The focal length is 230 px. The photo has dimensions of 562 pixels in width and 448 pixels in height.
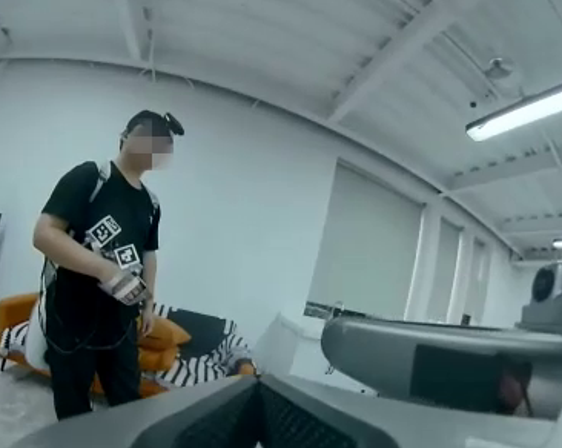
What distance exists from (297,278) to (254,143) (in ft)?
4.29

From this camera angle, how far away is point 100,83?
5.569 feet

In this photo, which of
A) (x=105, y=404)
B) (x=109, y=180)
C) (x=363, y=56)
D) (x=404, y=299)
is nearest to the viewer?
(x=109, y=180)

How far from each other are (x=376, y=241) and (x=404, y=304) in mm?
919

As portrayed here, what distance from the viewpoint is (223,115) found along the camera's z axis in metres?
2.05

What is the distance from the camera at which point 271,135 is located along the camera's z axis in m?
2.18

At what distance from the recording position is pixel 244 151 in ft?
6.81

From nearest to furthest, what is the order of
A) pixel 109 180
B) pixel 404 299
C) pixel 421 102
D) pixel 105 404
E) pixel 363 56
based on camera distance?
pixel 109 180 < pixel 105 404 < pixel 363 56 < pixel 421 102 < pixel 404 299

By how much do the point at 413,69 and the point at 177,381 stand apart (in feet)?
8.99

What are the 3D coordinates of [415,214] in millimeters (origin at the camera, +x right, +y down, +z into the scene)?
(1739, -164, 2858)

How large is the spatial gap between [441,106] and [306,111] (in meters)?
1.24

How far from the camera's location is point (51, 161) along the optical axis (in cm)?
147.0

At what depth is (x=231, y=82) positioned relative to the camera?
196.3 cm

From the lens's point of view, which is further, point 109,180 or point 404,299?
point 404,299

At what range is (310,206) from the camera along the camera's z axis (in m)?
2.22

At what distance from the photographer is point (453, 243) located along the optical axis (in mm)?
3083

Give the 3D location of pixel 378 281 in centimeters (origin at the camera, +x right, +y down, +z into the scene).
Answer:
(111.8, 62.8, 250.7)

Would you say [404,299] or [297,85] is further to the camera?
[404,299]

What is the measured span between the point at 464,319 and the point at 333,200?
9.097 feet

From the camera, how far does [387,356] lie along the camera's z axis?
80 mm

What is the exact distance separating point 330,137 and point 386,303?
6.405 ft

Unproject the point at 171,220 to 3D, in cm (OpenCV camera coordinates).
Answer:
(-89.9, -4.9, 178.1)

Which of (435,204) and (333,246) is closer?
(333,246)
